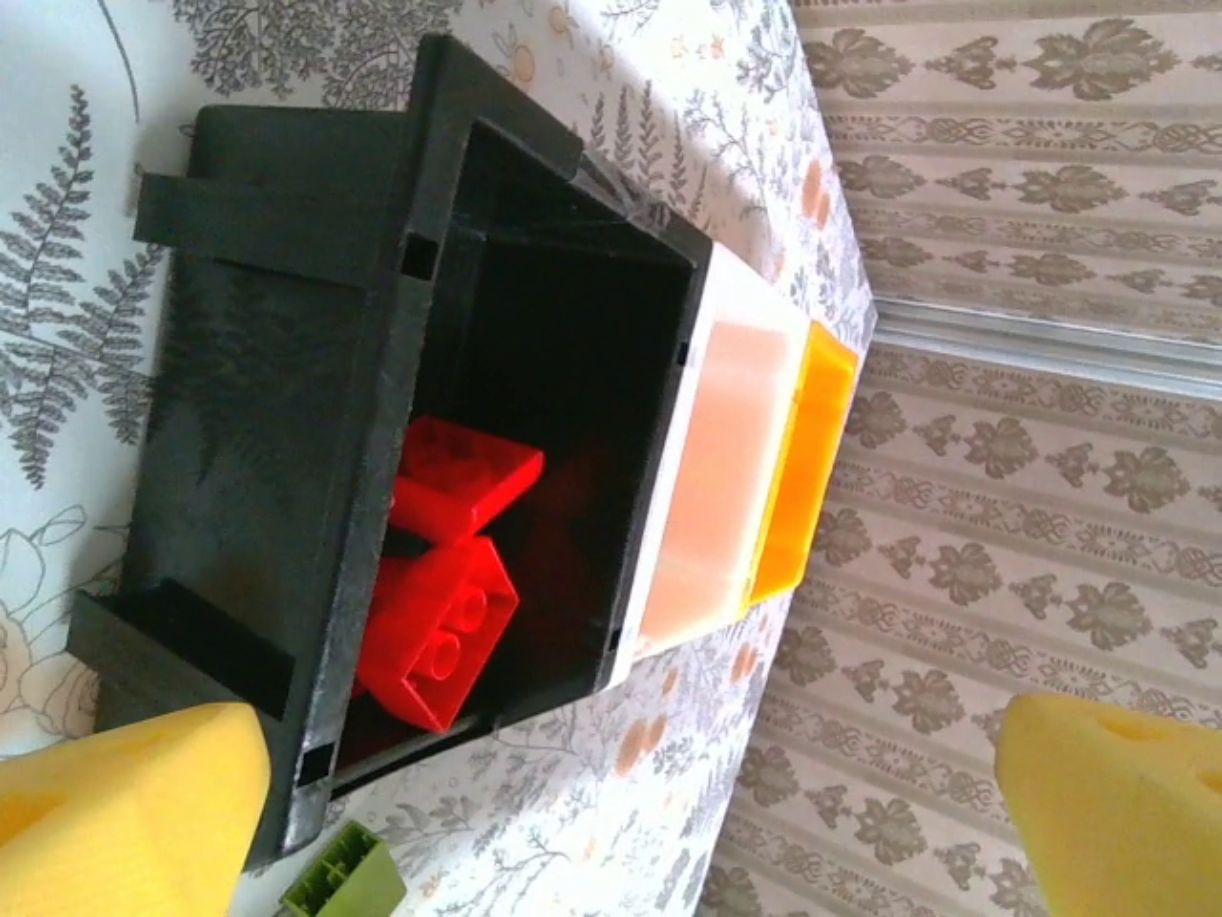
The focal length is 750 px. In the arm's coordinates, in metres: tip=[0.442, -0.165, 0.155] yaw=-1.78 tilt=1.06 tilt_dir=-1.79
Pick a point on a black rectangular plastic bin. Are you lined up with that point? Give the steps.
Black rectangular plastic bin: pixel (554, 325)
Going straight down, the gripper lands at: (304, 594)
Gap right in the image ≈ 0.127 m
Gap up in the image ≈ 0.007 m
Image right, in the arm's axes = (cos(yaw), sin(yaw)) = (cos(-1.78), sin(-1.78)) = (-0.208, -0.978)
Image up, in the arm's axes = (-sin(yaw), cos(yaw)) = (0.978, -0.208)
Move = gap right × image right + gap up × image up = 0.127 × (-0.208, -0.978) + 0.007 × (0.978, -0.208) = (-0.020, -0.126) m
New position = tip + move = (0.442, -0.165) + (-0.020, -0.126) = (0.422, -0.291) m
Length of the move = √((-0.020)² + (-0.126)²) = 0.128 m
Lined up (within 0.02 m)? 0.128 ≥ 0.02, so no
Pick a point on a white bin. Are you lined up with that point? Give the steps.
White bin: pixel (736, 459)
Going straight down, the gripper lands at: (304, 594)
Gap right in the image ≈ 0.223 m
Gap up in the image ≈ -0.075 m (as if seen from straight overhead; perspective puts the point's pixel above the landing spot)
Image right, in the arm's axes = (cos(yaw), sin(yaw)) = (cos(-1.78), sin(-1.78)) = (-0.208, -0.978)
Image up, in the arm's axes = (-sin(yaw), cos(yaw)) = (0.978, -0.208)
Move = gap right × image right + gap up × image up = 0.223 × (-0.208, -0.978) + (-0.075) × (0.978, -0.208) = (-0.120, -0.202) m
New position = tip + move = (0.442, -0.165) + (-0.120, -0.202) = (0.322, -0.367) m
Length of the move = √((-0.120)² + (-0.202)²) = 0.235 m
Lined up (within 0.02 m)? 0.235 ≥ 0.02, so no
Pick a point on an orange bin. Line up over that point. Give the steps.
Orange bin: pixel (802, 459)
Going straight down, the gripper lands at: (304, 594)
Gap right in the image ≈ 0.330 m
Gap up in the image ≈ -0.122 m (as if seen from straight overhead; perspective puts the point's pixel above the landing spot)
Image right, in the arm's axes = (cos(yaw), sin(yaw)) = (cos(-1.78), sin(-1.78)) = (-0.208, -0.978)
Image up, in the arm's axes = (-sin(yaw), cos(yaw)) = (0.978, -0.208)
Move = gap right × image right + gap up × image up = 0.330 × (-0.208, -0.978) + (-0.122) × (0.978, -0.208) = (-0.188, -0.297) m
New position = tip + move = (0.442, -0.165) + (-0.188, -0.297) = (0.254, -0.462) m
Length of the move = √((-0.188)² + (-0.297)²) = 0.352 m
Lined up already (within 0.02 m)? 0.352 ≥ 0.02, so no
